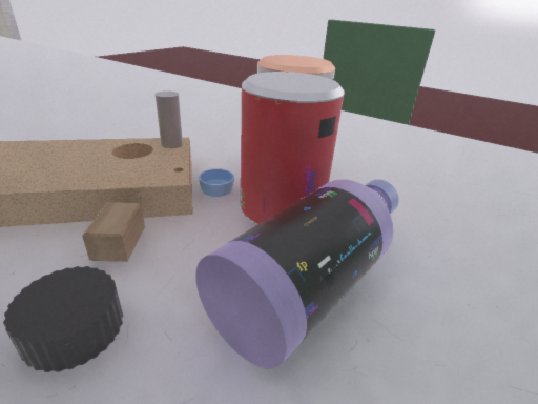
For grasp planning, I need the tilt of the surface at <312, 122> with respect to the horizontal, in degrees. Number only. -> 90
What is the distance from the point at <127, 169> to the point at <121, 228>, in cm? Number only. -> 8
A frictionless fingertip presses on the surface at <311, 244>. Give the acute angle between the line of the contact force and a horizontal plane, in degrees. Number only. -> 64
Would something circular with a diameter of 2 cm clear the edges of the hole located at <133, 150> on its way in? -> Yes.
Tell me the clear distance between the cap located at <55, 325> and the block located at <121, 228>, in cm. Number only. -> 3
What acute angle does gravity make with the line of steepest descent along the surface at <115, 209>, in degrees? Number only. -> 90
